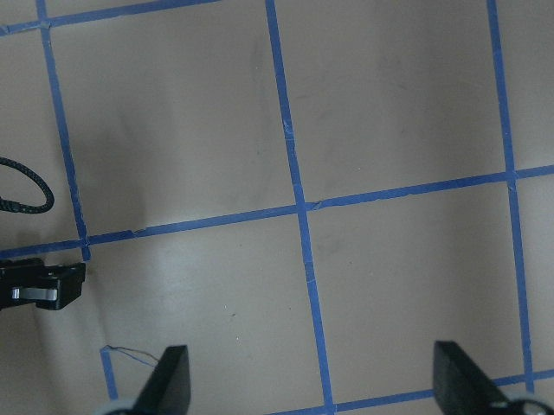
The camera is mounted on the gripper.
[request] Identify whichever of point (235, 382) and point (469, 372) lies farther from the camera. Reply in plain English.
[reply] Of the two, point (235, 382) and point (469, 372), the farther is point (235, 382).
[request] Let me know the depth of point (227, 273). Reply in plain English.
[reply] As far as I can tell, point (227, 273) is 458 mm from the camera.
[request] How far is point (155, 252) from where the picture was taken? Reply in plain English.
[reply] Seen from the camera, point (155, 252) lies at a depth of 454 mm.
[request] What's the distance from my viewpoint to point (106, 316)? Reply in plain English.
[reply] In this image, the depth of point (106, 316) is roughly 460 mm.
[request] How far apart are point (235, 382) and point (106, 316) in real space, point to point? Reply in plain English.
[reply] Between point (235, 382) and point (106, 316), the distance is 167 mm.
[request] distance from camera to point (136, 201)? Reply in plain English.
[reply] Along the camera's viewing axis, point (136, 201) is 448 mm out.
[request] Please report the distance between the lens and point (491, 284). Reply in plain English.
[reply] The estimated depth of point (491, 284) from the camera is 464 mm.
